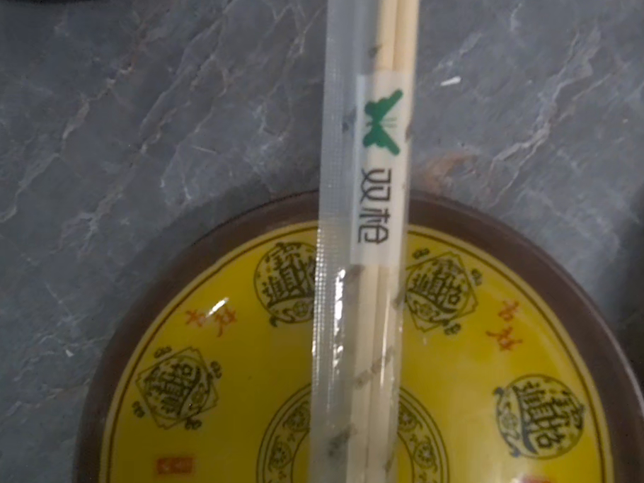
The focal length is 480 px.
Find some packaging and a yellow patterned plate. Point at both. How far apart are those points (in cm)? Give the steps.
Packaging: at (361, 472), depth: about 11.6 cm
Yellow patterned plate: at (522, 418), depth: about 13.3 cm
Gap across the image: about 4.6 cm
Depth gap = 13.3 - 11.6 = 1.7 cm
Straight-line distance = sqrt(gap across the image^2 + depth gap^2) = sqrt(4.6^2 + 1.7^2) = 4.9 cm
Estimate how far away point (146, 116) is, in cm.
14.1
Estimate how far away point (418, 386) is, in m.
0.13
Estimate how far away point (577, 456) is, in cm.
12.9
